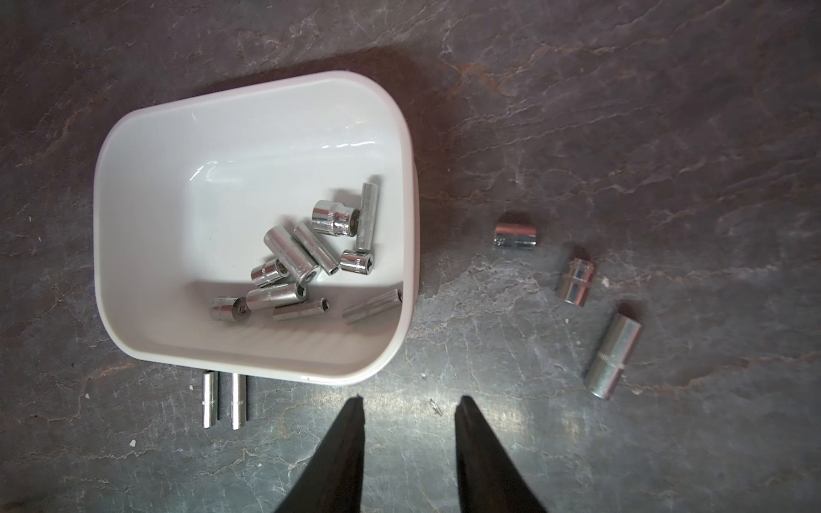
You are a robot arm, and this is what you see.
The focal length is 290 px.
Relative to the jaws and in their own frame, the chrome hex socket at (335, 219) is 0.051m to the left, 0.015m up and 0.129m forward.
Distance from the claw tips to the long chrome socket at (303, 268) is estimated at 0.149m.
